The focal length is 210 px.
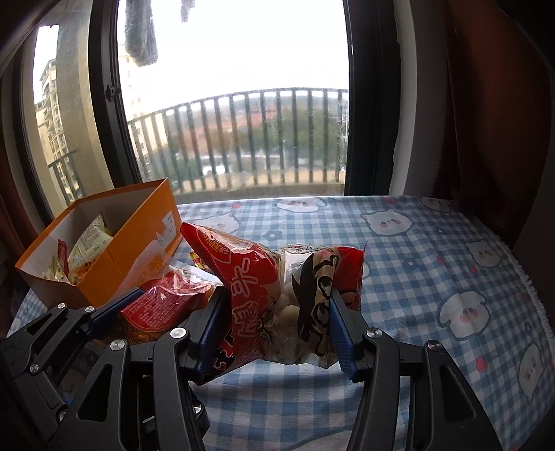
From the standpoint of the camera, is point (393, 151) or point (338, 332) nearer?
point (338, 332)

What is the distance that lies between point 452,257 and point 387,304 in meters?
0.179

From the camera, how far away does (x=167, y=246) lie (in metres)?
0.312

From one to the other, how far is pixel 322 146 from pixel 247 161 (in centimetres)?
22.8

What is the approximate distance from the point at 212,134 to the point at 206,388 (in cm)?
61.8

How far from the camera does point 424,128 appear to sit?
0.365 metres

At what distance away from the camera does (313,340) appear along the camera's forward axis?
0.326 ft

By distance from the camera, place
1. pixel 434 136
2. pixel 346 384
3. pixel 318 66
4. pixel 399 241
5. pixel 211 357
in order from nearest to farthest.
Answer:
1. pixel 211 357
2. pixel 346 384
3. pixel 399 241
4. pixel 434 136
5. pixel 318 66

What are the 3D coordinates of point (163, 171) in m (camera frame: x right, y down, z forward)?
(-0.385, -0.225, 0.633)

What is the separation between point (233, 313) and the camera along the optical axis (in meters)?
0.094

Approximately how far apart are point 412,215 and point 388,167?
8.20 inches

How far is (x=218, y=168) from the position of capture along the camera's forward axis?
0.634 metres

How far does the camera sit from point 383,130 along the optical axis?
1.494 ft

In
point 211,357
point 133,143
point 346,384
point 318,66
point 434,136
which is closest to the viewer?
point 211,357

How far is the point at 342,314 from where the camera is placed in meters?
0.088

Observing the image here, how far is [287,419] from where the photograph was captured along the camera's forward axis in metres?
0.142

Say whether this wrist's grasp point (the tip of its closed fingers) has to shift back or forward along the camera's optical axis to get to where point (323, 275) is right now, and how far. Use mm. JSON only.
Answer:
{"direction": "back", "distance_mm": 22}

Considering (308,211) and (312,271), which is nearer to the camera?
(312,271)

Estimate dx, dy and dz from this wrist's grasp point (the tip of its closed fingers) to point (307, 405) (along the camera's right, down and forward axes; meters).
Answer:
(0.027, 0.119, 0.023)

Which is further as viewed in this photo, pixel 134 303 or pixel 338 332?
pixel 134 303

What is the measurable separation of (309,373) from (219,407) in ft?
0.317

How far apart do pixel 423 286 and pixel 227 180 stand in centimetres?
60.7

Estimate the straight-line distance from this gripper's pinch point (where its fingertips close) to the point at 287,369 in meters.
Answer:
0.110

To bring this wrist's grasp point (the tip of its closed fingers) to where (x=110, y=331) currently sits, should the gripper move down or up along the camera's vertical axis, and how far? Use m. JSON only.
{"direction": "down", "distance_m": 0.026}

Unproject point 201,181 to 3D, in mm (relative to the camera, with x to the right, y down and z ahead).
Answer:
(-250, -186, 660)

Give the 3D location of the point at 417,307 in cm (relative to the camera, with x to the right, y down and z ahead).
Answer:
(18.2, 9.0, 22.0)

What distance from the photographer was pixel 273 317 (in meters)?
0.103
